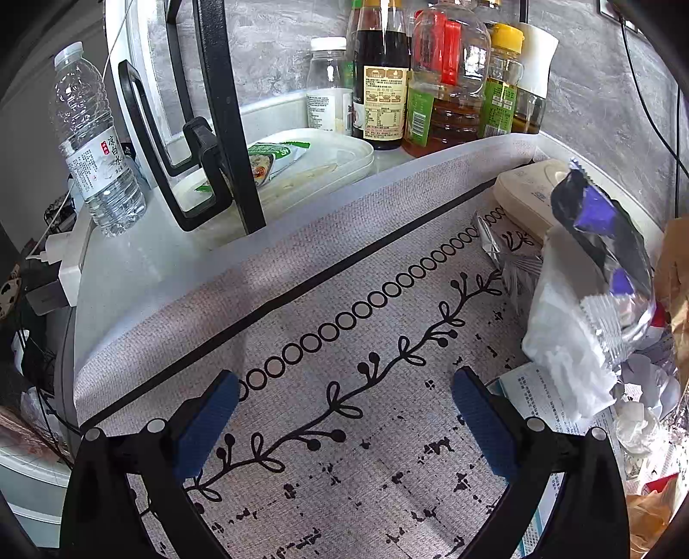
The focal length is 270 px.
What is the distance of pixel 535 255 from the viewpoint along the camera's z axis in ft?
0.53

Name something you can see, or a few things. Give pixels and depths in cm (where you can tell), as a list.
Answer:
- patterned mat (344,451): 9.7 cm
- water bottle (94,142)
- white tissue (560,344)
- desk (142,267): 16.6 cm

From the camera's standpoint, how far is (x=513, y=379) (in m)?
0.11

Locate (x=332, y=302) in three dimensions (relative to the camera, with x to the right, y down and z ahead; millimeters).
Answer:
(-6, 4, 143)

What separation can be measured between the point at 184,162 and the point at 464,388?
0.899 feet

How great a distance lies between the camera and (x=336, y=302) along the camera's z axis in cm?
14.3

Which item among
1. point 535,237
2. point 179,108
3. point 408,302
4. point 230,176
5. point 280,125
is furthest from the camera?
point 280,125

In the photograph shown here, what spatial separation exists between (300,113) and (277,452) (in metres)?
0.35

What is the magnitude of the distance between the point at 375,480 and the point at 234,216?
16.2 cm

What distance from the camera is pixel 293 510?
0.08 metres

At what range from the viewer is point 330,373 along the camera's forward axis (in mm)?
119

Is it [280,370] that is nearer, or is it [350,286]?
[280,370]

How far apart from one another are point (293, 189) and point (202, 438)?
166 millimetres

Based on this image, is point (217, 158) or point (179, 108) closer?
point (217, 158)

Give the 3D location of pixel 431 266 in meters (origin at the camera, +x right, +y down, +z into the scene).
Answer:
(0.054, -0.018, 0.158)

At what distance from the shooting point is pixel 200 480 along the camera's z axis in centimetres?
8.5

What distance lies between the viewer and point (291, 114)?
10.75 inches

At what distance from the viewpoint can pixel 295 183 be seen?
0.607 feet
